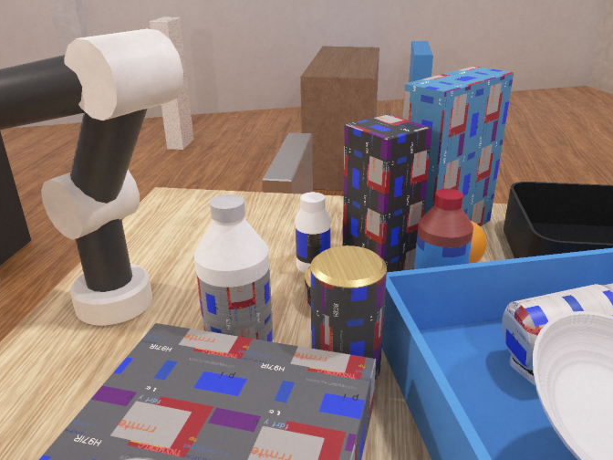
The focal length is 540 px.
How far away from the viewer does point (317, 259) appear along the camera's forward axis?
1.541ft

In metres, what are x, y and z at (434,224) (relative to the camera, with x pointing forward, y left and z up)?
(0.584, -0.140, 0.006)

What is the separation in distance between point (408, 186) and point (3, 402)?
453mm

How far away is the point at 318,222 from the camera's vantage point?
25.49 inches

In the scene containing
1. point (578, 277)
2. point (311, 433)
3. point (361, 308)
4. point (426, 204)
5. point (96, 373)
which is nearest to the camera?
point (311, 433)

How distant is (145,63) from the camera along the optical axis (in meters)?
0.434

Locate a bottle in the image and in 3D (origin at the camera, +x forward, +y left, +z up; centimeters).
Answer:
[444,233], at (57.8, -15.0, -0.3)

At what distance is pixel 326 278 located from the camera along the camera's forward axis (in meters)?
0.446

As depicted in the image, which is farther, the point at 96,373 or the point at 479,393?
the point at 96,373

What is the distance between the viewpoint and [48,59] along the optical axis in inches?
17.76

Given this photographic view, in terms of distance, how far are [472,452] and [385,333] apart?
0.191 meters

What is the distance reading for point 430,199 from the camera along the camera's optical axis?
67.3 centimetres

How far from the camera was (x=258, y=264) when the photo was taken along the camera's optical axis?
1.575ft

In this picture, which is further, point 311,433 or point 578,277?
point 578,277

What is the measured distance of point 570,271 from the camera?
567 mm

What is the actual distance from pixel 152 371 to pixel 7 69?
0.276 m

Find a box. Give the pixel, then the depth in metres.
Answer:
(462, 132), 0.659 metres

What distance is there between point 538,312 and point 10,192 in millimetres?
1928

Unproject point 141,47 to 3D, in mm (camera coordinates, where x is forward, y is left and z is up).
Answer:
(436, 131, 145)

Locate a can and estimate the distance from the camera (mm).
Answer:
(348,302), 445 mm
